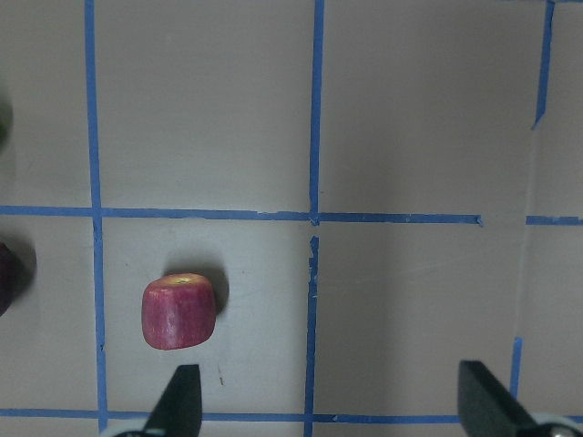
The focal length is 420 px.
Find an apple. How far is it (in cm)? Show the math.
Location: (178, 313)
Opposite edges: (175, 274), (181, 348)
Size in the image = √((181 − 175)² + (348 − 274)²) = 74 px
True size ≈ 7.9 cm
Distance = focal length × true size / size in the image = 420 × 7.9 / 74 = 44.8 cm
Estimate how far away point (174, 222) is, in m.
0.467
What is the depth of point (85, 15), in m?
0.436
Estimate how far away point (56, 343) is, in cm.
48.3
